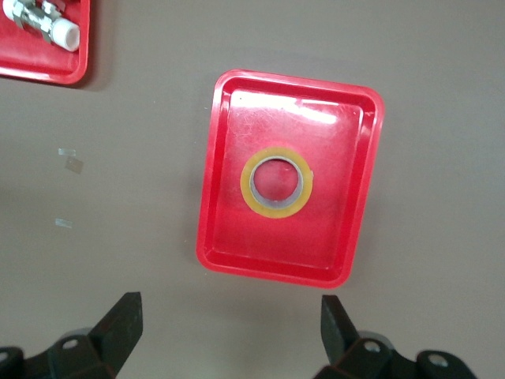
**You're trying to reach the red tray near (327, 122). Move left or right?**
right

**Along the tool's pointing axis, how far past the tip is the red tray near (327, 122) in metres? No need to be exact.**
approx. 0.35 meters

**Would the tape near (271, 208) remain out ahead of the end effector after it moves 0.8 meters forward? (Y/N)**
N

**Is the gripper pointing at the tape near (271, 208) tightly enough, meaning within 0.02 meters? (Y/N)**
N

